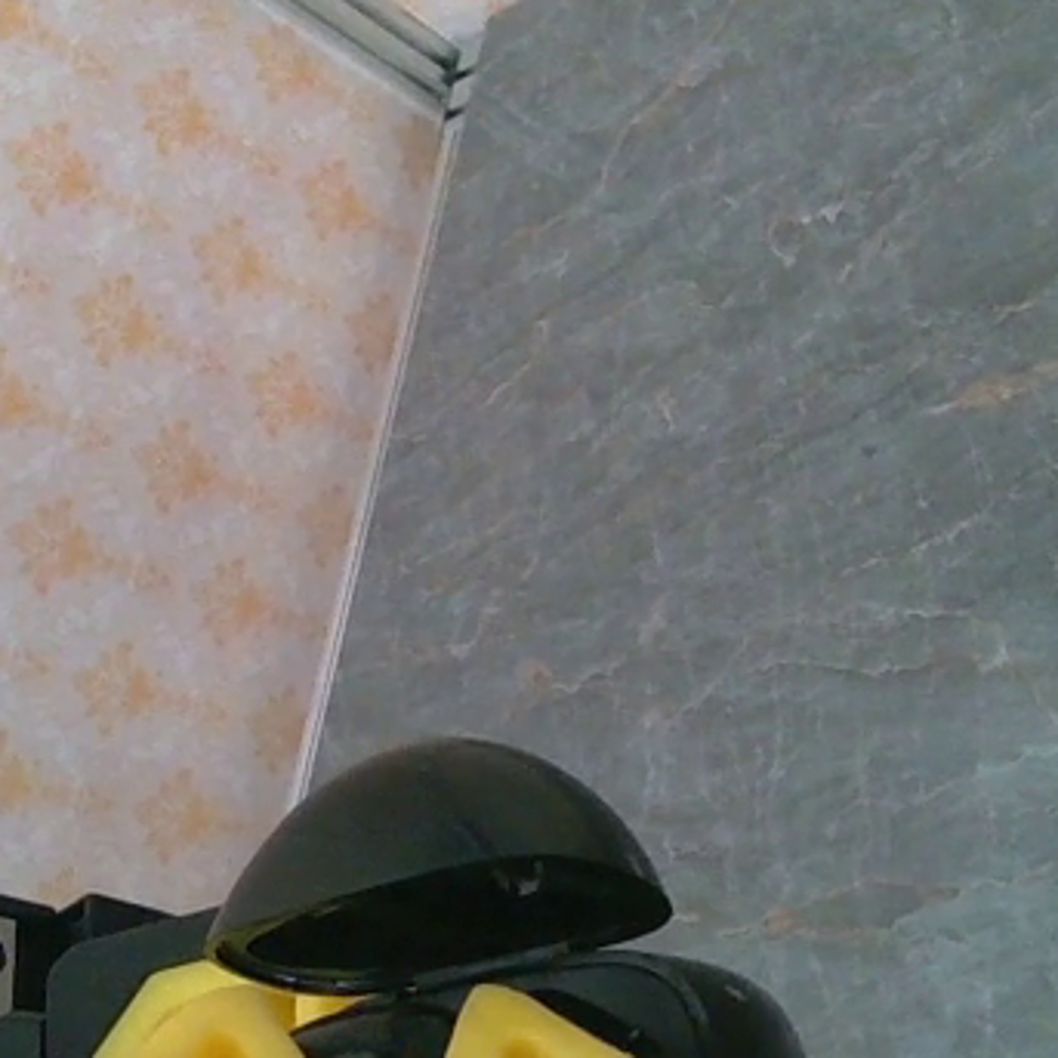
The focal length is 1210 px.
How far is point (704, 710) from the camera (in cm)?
50.4
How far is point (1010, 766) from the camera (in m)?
0.398
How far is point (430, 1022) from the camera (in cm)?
10.8
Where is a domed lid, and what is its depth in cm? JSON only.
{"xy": [451, 859], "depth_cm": 9.7}
